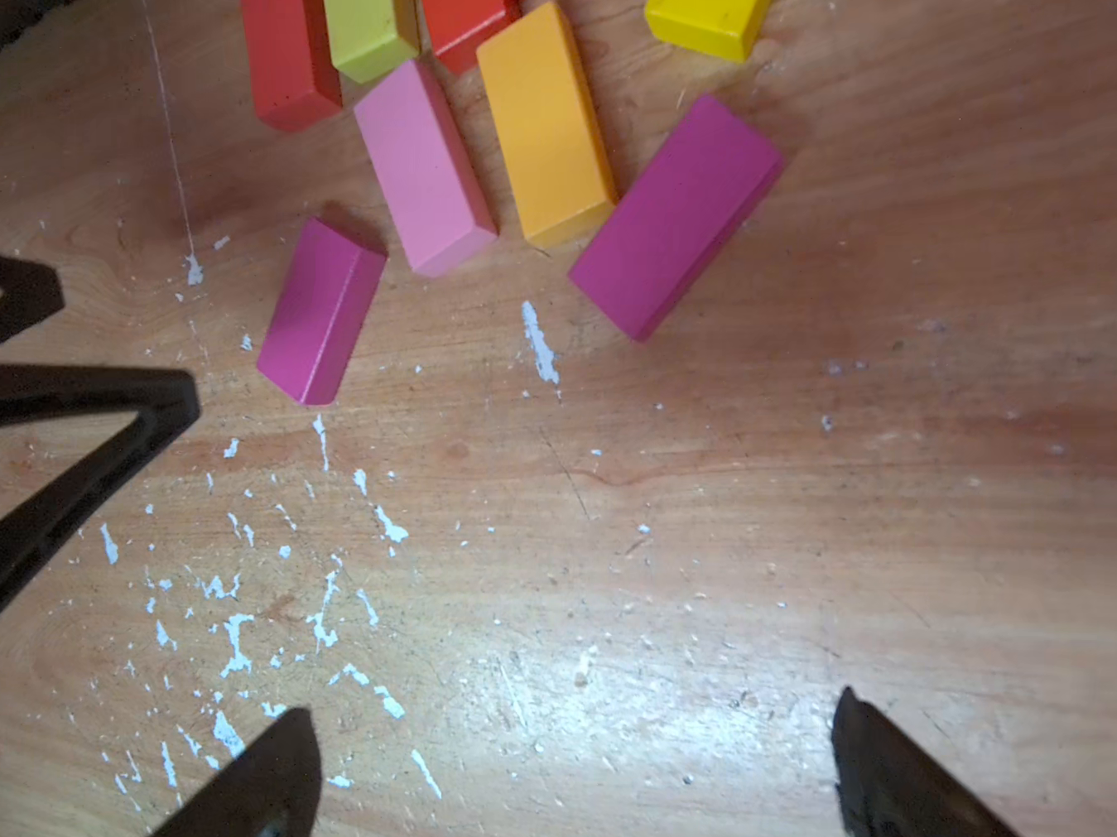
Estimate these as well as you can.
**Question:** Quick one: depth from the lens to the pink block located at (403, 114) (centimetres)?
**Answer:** 18.9 centimetres.

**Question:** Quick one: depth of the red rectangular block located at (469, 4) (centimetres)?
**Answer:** 17.9 centimetres.

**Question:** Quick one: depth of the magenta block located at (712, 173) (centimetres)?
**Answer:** 15.2 centimetres.

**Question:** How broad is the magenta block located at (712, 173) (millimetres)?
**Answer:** 30 millimetres.

